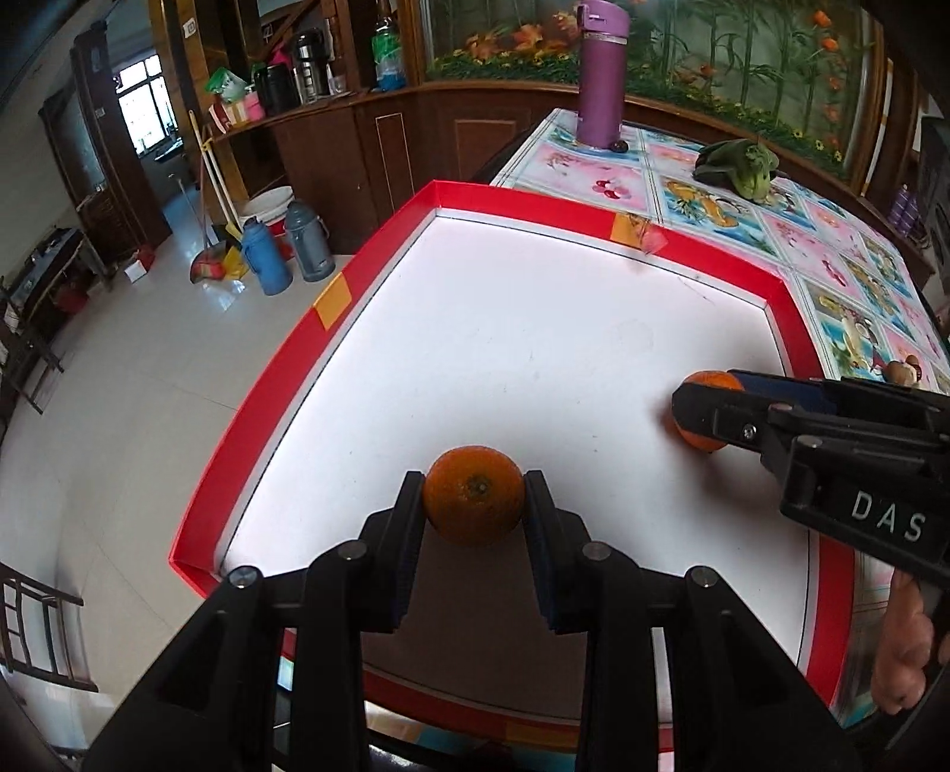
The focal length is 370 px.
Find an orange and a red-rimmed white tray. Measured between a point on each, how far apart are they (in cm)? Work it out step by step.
Orange: at (473, 489), depth ≈ 9.7 cm
Red-rimmed white tray: at (496, 317), depth ≈ 17.4 cm
Gap across the image ≈ 6.3 cm
Depth gap = 17.4 − 9.7 = 7.7 cm
Straight-line distance = √(gap across the image² + depth gap²) = √(6.3² + 7.7²) = 9.9 cm
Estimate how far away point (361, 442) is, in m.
0.136
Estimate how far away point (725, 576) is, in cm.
10.1
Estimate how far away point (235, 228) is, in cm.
142.5
